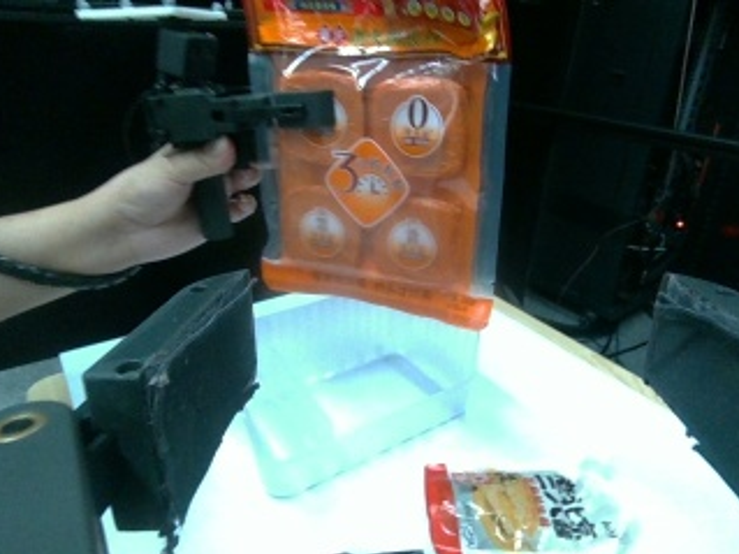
Along the camera's viewing axis, the orange snack bag located at (x=385, y=163) is 33.9 centimetres out.
From the lens, the surface at (x=394, y=497) is about 41.4 centimetres away.
As the crow flies, the surface at (x=443, y=193) to the orange snack bag located at (x=385, y=163) is 4.4 centimetres.
The extra depth of the surface at (x=218, y=485) over the surface at (x=443, y=193) is 8.9 centimetres.
Of the two, the surface at (x=75, y=318) and the surface at (x=318, y=165), the one nearest the camera is the surface at (x=318, y=165).
Measured from the camera, the surface at (x=137, y=193) is 36.2 centimetres away.
